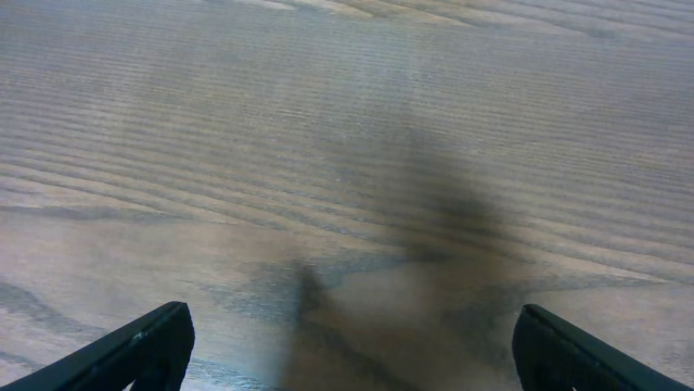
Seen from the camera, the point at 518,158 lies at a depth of 20.9 cm.
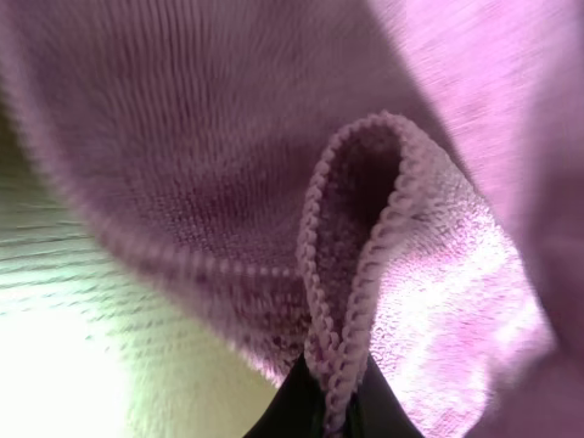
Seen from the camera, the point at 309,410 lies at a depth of 6.2 cm.
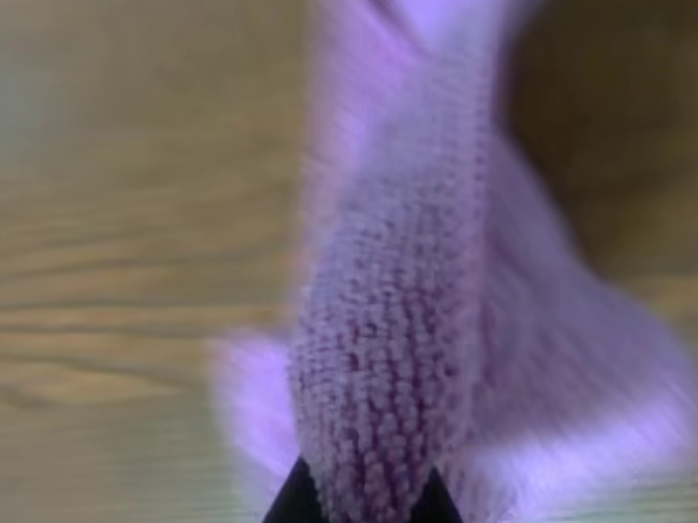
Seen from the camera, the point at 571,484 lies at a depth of 23.0 cm.
